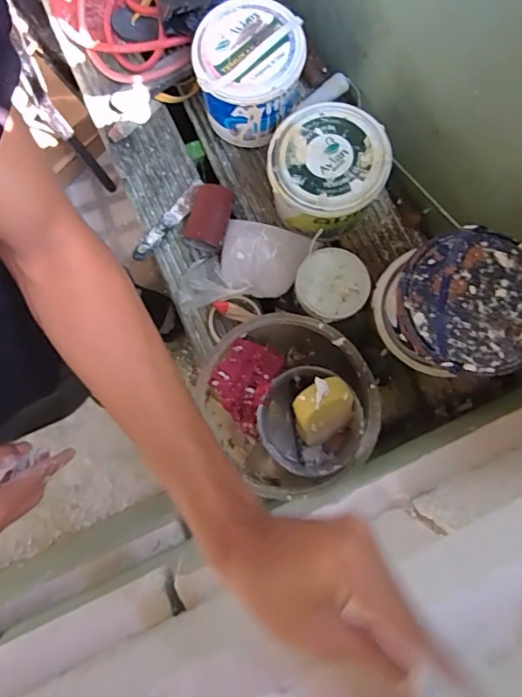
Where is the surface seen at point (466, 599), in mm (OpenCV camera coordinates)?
(126, 149, 370)

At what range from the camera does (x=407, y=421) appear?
937mm

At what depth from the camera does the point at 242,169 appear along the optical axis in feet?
3.04

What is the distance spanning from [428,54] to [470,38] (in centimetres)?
9.4

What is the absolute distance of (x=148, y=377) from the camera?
351 millimetres

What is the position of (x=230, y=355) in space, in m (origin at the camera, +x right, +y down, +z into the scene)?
(-0.054, -0.004, 0.802)

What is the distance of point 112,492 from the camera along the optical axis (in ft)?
4.64

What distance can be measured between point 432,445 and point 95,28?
96.0 centimetres

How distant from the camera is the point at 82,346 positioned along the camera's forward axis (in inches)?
13.74

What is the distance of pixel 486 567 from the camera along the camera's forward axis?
379mm

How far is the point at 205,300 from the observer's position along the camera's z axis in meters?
0.87

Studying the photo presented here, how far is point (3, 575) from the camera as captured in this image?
1.36 m

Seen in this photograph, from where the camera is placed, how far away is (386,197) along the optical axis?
0.92 meters

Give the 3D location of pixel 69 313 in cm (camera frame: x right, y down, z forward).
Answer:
(-13.5, -3.0, 34.1)

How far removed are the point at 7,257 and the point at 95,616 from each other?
47.8 centimetres
